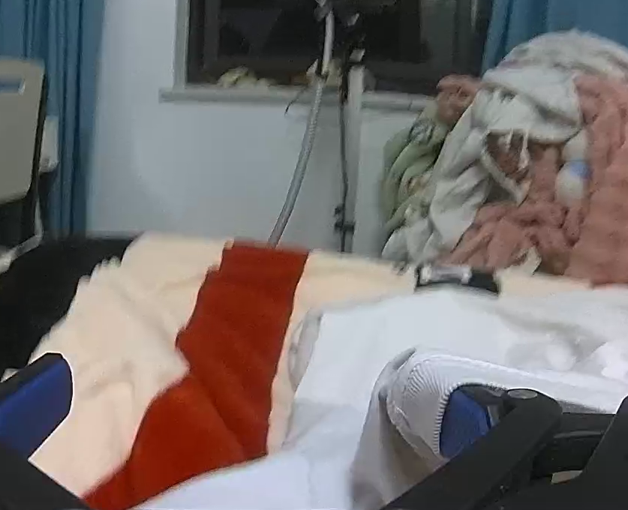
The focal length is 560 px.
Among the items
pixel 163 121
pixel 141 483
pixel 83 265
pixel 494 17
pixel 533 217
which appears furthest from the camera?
pixel 163 121

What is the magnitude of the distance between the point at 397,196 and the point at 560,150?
19.31 inches

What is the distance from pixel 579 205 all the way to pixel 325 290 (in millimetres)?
792

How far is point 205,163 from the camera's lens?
1797mm

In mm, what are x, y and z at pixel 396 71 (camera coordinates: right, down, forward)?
(280, -594, 1759)

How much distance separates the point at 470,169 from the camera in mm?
1234

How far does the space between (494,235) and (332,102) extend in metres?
0.606

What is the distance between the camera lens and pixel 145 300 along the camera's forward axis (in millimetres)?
490

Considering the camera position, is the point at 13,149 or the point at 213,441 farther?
the point at 13,149

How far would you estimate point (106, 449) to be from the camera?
0.279 metres

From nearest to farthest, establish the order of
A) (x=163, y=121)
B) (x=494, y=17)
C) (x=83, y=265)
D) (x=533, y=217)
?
(x=83, y=265)
(x=533, y=217)
(x=494, y=17)
(x=163, y=121)

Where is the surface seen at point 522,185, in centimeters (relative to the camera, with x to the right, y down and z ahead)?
(46.7, -14.8, 118.4)

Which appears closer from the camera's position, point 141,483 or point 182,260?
point 141,483

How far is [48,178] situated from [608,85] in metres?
1.697

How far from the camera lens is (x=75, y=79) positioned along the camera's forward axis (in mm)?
1713

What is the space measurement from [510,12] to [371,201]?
717mm

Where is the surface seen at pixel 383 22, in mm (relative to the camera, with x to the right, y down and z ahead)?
(249, -772, 1758)

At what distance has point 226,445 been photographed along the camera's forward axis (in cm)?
30.7

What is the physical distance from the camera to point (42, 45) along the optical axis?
5.516 feet

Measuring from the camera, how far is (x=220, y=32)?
5.936 feet

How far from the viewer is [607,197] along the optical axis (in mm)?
1031

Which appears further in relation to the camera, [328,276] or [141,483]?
[328,276]

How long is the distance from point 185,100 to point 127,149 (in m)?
0.272
